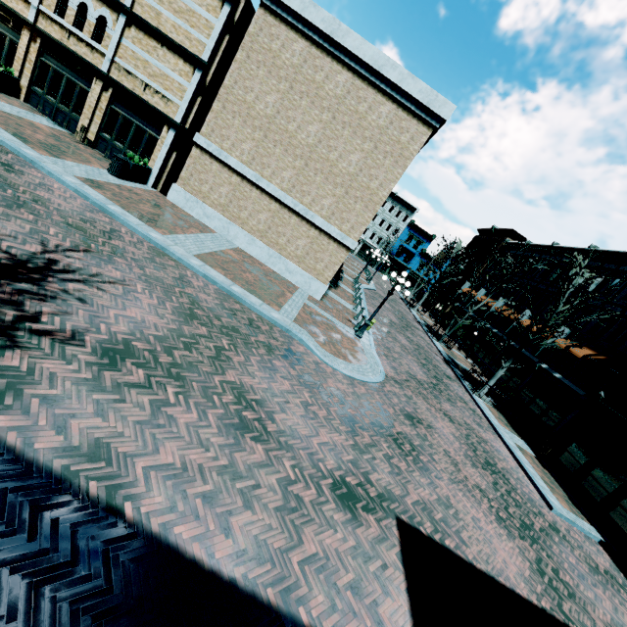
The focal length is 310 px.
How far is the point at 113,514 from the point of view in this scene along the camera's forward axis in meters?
3.58

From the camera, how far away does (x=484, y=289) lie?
3750cm

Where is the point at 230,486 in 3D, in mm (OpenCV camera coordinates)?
(-1248, 2607, 4727)

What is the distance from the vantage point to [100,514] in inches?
138

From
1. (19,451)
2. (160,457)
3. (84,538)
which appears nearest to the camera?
(84,538)

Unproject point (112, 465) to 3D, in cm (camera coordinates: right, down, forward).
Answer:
(-258, 195, 401)

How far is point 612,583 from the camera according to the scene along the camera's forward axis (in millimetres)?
9219

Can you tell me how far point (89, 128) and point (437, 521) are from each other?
21.3 meters

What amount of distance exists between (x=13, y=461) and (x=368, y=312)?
66.7ft

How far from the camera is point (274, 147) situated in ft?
48.6

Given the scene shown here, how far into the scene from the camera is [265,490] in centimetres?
502

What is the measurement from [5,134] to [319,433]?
46.9 feet

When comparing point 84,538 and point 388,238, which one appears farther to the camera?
point 388,238

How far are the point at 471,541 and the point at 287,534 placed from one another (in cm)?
495

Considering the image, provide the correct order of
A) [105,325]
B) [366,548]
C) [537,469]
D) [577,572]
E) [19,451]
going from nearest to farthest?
[19,451] < [366,548] < [105,325] < [577,572] < [537,469]

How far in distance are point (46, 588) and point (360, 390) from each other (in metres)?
8.45

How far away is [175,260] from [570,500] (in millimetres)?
18167

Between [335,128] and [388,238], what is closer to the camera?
[335,128]

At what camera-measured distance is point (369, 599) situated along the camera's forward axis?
14.8 feet

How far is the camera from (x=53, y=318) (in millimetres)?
5449

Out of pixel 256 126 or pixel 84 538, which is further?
pixel 256 126

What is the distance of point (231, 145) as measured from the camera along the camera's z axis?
1502cm

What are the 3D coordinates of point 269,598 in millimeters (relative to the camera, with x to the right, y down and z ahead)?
(-527, 3440, 3789)
